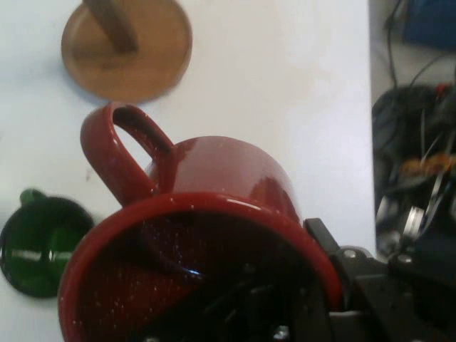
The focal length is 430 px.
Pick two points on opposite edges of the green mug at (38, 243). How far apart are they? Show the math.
Actual size ≈ 8.8 cm
Opposite edges: (16, 287), (63, 198)
Size in the image = √((63 − 16)² + (287 − 198)²) = 101 px
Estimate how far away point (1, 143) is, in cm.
49.4
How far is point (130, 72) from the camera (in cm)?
49.3
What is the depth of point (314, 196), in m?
0.454
